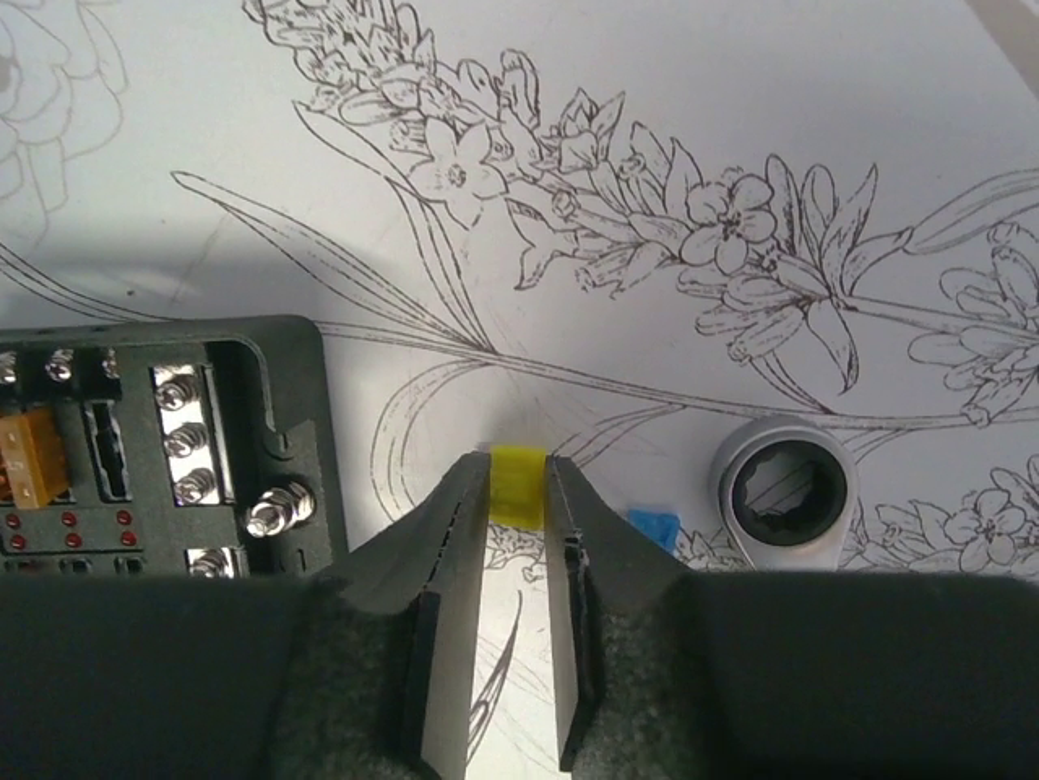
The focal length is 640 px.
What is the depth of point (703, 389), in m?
0.151
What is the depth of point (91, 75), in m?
0.139
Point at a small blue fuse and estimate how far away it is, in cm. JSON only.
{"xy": [661, 527], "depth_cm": 15.6}
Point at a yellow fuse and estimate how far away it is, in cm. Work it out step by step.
Position in the image: (30, 442)
Endpoints: (23, 415), (46, 505)
Apparent span = √((46 − 23)² + (505 − 415)²) = 93 px
Real span ≈ 1.9 cm
Distance from the camera = focal length × real span / apparent span = 640 × 1.9 / 93 = 13.1 cm
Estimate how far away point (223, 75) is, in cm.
13.8
